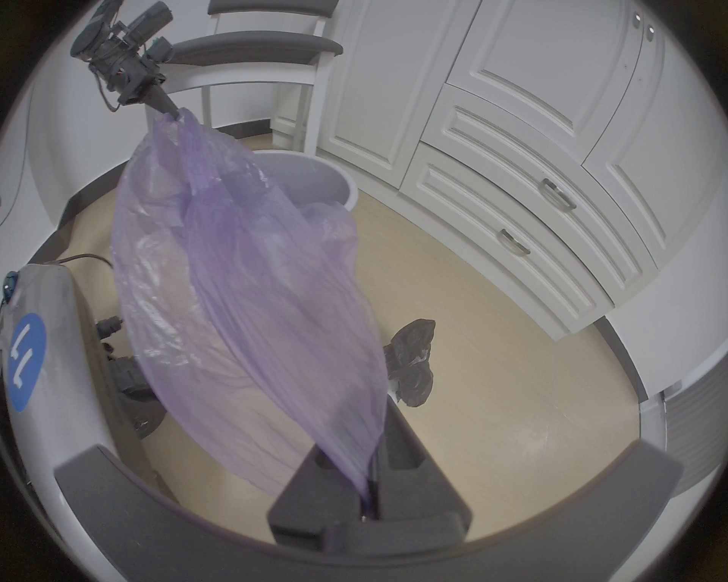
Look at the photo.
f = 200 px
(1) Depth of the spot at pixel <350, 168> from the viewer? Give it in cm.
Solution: 68.5 centimeters
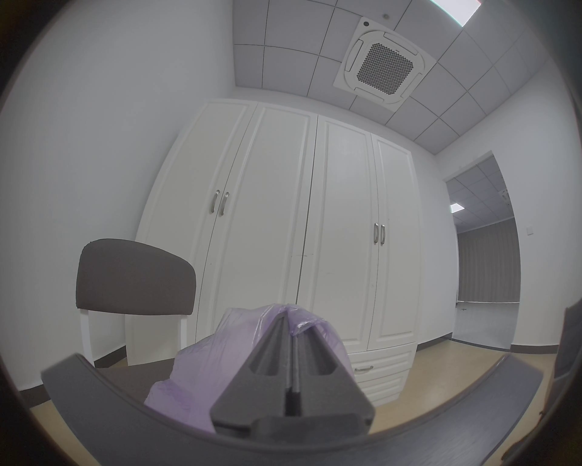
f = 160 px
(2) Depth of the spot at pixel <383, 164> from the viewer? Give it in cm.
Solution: 88.5 centimeters
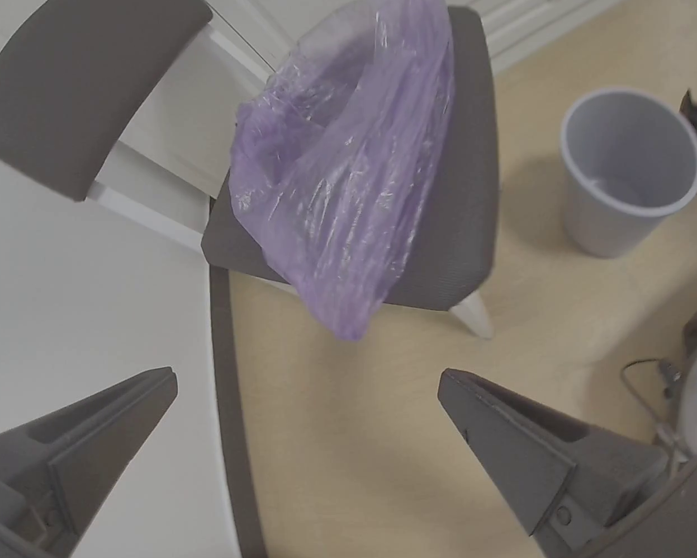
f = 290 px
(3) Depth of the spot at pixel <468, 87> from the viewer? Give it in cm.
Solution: 23.0 centimeters
